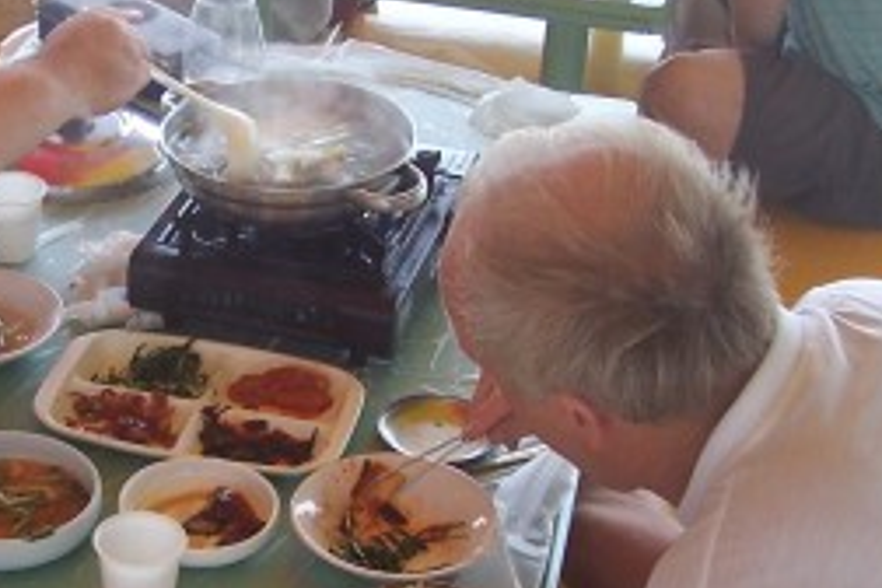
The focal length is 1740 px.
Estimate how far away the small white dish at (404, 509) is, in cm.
218.4
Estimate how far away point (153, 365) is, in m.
2.420
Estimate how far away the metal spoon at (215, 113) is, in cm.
259.8
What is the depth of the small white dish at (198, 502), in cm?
218.4
